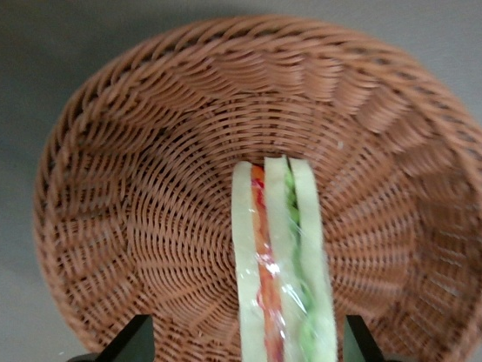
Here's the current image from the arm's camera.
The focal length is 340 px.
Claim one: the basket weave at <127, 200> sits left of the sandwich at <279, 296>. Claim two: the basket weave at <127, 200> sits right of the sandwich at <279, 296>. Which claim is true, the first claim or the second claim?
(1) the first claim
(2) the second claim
1
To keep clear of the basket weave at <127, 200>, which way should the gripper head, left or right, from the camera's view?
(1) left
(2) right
2
